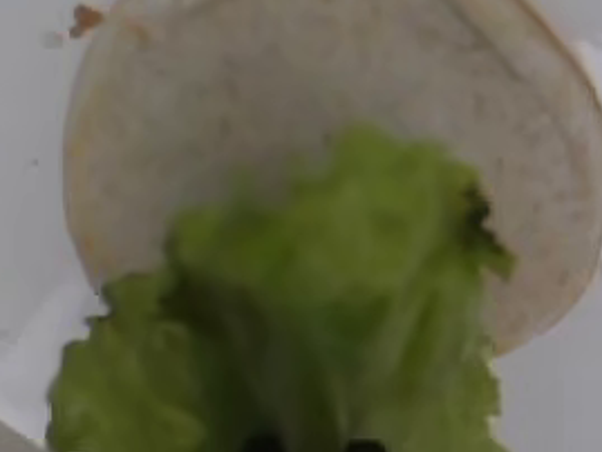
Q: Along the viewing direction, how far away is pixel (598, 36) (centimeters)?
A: Pixel (598, 36) sits about 17.5 centimeters away.
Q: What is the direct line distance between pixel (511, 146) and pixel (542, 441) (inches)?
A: It's about 2.7 inches.
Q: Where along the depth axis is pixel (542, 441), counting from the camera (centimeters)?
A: 20.9 centimeters or so.
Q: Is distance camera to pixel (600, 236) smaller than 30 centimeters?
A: Yep.
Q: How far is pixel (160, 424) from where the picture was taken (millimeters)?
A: Close to 123 millimeters.
